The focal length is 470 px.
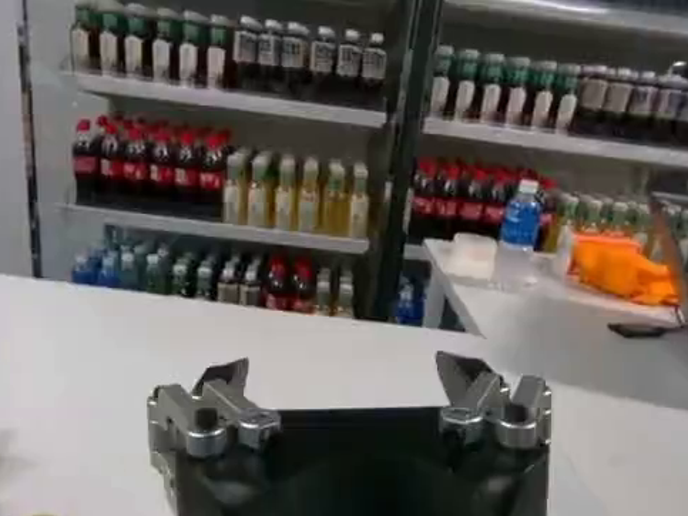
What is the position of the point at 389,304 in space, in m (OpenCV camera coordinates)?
(0.128, 0.131, 1.335)

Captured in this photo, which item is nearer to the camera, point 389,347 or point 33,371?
point 33,371

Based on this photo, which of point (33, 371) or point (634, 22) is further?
point (634, 22)

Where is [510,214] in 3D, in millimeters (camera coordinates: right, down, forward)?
(308, -80, 880)

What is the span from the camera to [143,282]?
4.618 feet

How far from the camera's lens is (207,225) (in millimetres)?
1340

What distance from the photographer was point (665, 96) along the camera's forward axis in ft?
4.426

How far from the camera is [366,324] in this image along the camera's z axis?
0.662 m

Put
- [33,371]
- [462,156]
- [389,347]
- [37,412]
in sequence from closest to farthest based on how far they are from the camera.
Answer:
[37,412]
[33,371]
[389,347]
[462,156]

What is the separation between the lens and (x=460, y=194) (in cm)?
139.2

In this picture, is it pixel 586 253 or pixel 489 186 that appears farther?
pixel 489 186

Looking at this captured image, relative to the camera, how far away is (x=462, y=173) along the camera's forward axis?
140.5cm

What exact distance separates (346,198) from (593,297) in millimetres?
693

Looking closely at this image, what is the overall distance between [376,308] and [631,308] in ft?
2.098

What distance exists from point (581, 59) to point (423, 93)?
70.8cm

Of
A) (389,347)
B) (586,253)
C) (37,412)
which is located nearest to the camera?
(37,412)

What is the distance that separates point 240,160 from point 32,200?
0.561m

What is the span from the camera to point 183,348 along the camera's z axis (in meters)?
0.527

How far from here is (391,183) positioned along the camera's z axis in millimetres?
1231

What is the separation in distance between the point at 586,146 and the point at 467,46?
487 millimetres

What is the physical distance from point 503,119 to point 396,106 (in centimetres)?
36.8

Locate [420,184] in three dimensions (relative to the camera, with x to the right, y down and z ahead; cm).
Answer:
(22.1, -21.1, 137.4)

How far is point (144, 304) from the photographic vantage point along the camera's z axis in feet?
2.050
